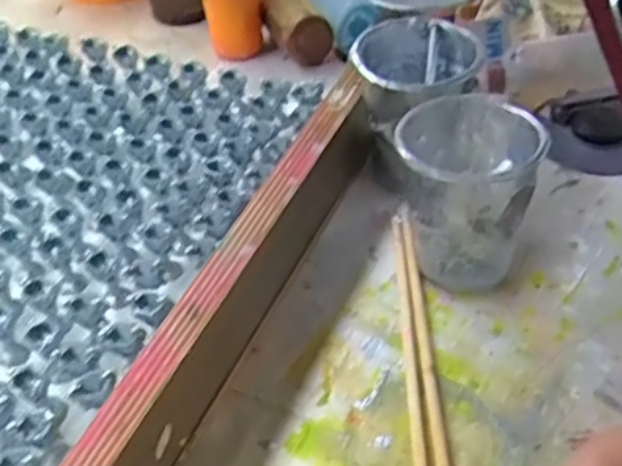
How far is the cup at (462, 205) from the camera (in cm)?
35.7
